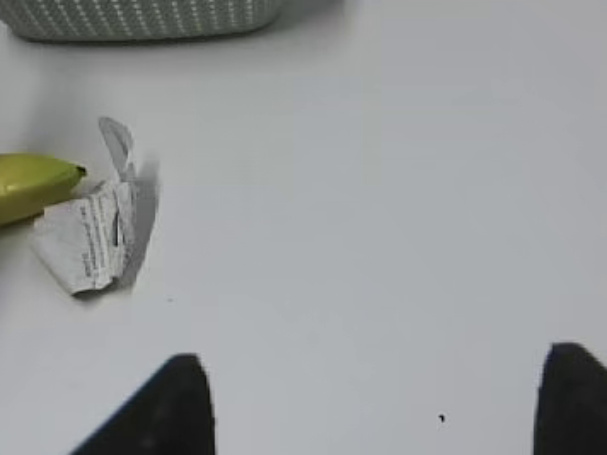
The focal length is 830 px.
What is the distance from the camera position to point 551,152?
0.444 m

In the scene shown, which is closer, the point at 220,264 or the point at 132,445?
the point at 132,445

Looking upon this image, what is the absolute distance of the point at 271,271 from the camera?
41.4cm

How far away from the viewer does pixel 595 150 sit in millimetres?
441

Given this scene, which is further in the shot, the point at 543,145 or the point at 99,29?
the point at 99,29

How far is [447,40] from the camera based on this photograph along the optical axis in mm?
509

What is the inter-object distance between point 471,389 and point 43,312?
0.674ft

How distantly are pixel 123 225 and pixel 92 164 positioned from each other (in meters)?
0.056

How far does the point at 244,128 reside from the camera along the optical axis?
479 millimetres

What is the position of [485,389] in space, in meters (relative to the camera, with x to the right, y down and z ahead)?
(0.080, 0.072, 0.363)

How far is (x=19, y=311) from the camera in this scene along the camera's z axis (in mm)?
416

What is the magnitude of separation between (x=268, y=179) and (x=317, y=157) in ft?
0.099

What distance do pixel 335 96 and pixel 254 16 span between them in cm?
7.7

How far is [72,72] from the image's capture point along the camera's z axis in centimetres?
52.2

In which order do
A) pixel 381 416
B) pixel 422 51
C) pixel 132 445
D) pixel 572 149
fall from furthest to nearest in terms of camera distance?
pixel 422 51 > pixel 572 149 > pixel 381 416 > pixel 132 445

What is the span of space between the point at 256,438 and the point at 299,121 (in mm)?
191

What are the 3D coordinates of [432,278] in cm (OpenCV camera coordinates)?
(6.2, 2.5, 40.1)

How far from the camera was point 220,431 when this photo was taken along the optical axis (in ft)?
1.199

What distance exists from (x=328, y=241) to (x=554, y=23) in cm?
21.5

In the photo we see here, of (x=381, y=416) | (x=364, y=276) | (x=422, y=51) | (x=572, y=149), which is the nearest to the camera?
(x=381, y=416)

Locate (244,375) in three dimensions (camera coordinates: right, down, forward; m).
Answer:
(-0.026, 0.067, 0.381)

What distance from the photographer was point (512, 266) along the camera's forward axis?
40.1 centimetres

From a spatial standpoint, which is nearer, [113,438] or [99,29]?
[113,438]
